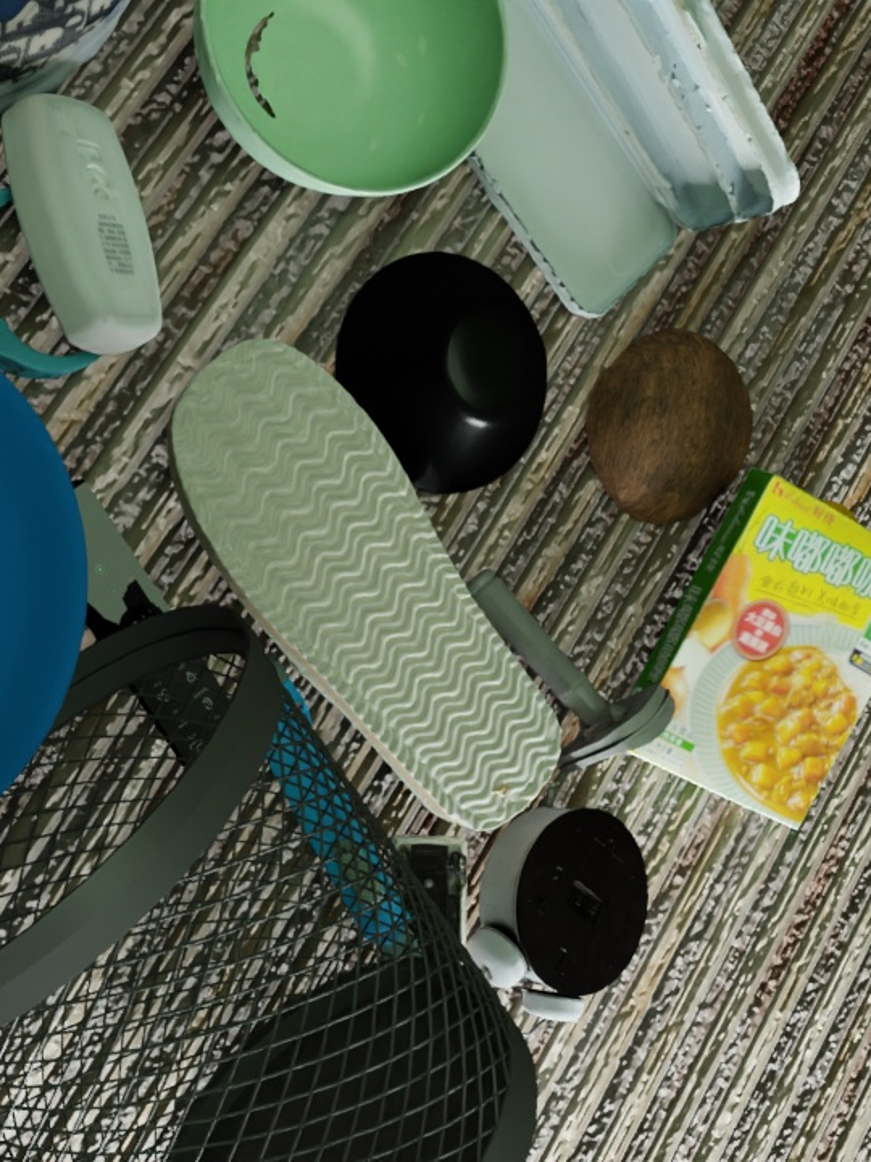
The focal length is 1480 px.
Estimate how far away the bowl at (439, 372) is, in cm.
73.6
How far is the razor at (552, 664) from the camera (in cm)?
75.7
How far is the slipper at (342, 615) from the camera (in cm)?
71.4
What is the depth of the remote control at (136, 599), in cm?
68.3
